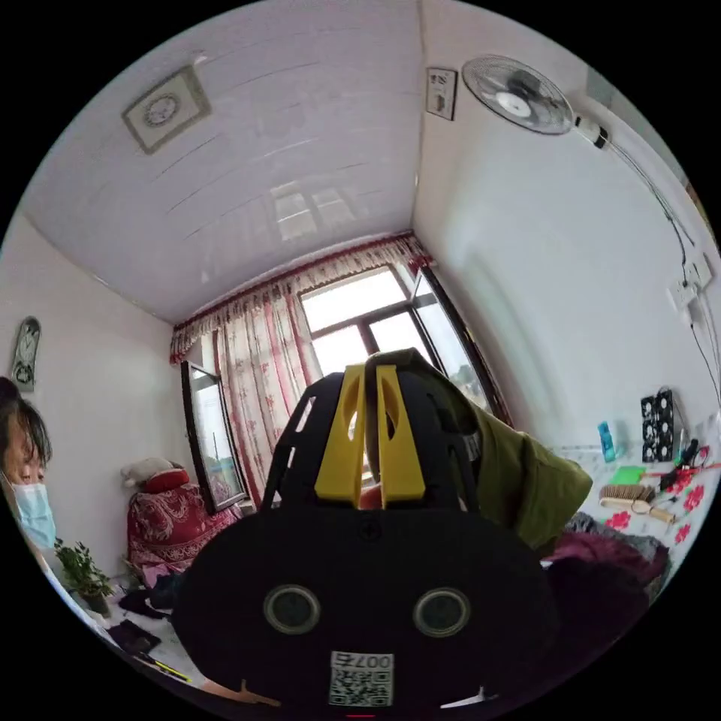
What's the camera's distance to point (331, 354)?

283.2 centimeters.

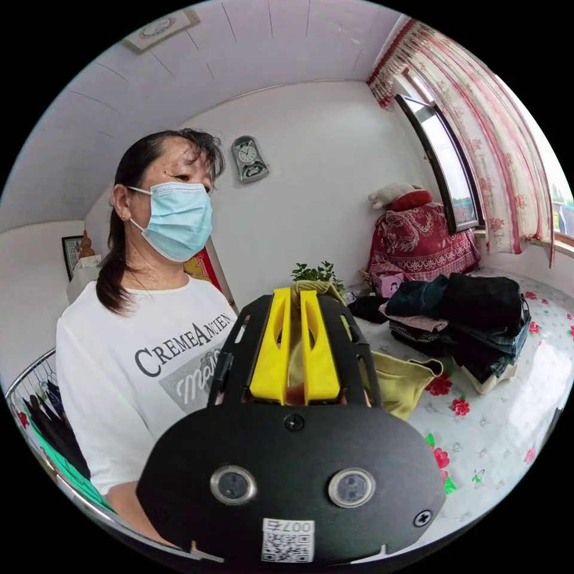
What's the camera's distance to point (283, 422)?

4.5 centimeters.

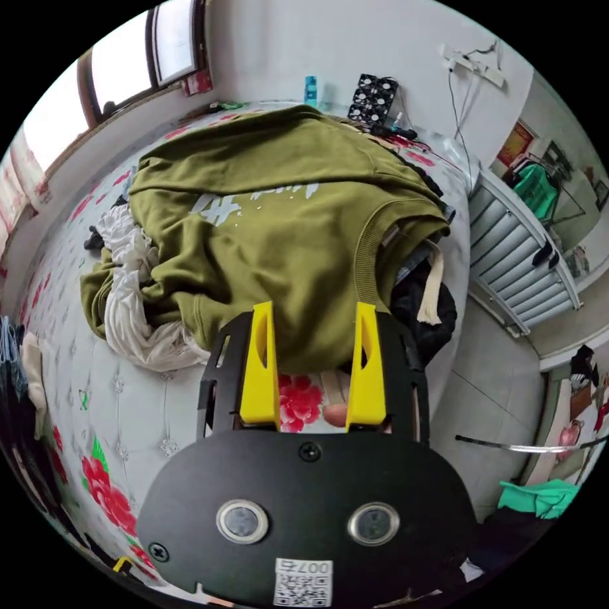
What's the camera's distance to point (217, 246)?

30.1 centimeters.

